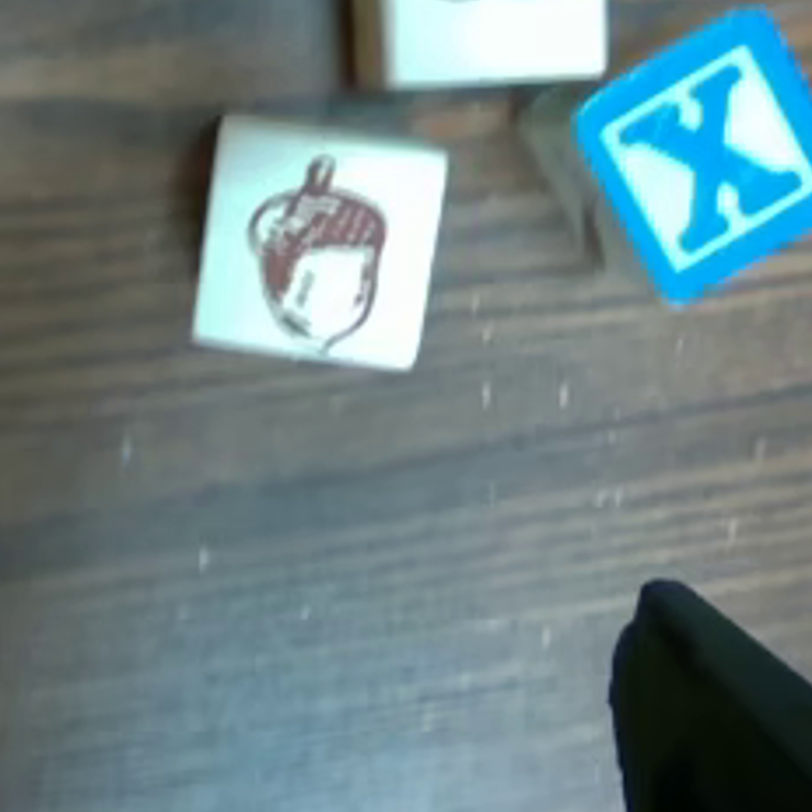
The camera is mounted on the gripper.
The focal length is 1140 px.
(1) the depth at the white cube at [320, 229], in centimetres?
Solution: approximately 14.9 centimetres
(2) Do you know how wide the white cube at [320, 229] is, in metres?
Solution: approximately 0.029 metres
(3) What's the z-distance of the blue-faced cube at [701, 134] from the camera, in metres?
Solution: approximately 0.150 metres
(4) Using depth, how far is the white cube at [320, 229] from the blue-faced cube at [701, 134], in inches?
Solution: approximately 2.0 inches
